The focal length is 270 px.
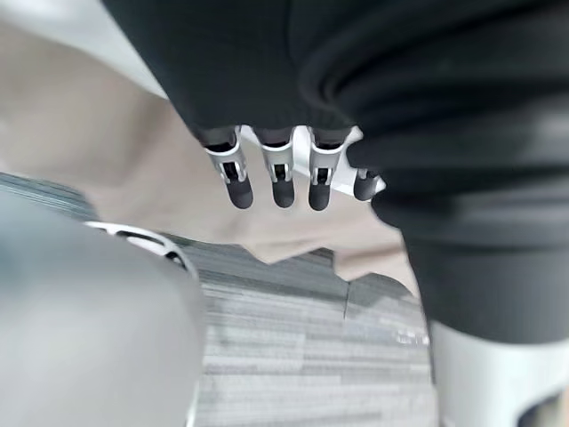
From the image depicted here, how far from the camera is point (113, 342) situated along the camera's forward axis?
161mm

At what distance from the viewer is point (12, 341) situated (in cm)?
12.3

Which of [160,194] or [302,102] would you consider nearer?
[302,102]

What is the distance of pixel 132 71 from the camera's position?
22.5 centimetres

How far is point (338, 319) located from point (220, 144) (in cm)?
72.8

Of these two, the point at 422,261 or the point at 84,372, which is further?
the point at 84,372

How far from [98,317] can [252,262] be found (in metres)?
0.489

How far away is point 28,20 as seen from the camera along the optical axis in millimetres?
179

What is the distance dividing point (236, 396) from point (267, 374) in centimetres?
8.0

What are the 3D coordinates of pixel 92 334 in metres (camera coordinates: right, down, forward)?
(-0.113, 0.064, 0.153)

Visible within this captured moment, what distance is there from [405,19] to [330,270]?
0.743 meters

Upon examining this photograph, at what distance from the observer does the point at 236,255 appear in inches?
24.73

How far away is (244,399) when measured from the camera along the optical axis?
60.8 centimetres

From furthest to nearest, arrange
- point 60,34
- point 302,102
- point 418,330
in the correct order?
point 418,330, point 60,34, point 302,102

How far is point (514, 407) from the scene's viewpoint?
0.221ft

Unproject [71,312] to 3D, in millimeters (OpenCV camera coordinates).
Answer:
(-122, 50, 149)

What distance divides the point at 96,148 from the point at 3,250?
154mm

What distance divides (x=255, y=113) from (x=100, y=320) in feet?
0.507

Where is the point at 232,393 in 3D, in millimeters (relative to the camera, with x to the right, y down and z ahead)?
(-131, 379, 595)

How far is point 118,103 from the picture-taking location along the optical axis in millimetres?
251

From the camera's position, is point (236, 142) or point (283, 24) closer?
point (283, 24)

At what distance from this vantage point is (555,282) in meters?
0.056

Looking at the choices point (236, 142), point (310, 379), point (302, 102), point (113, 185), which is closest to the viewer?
point (302, 102)
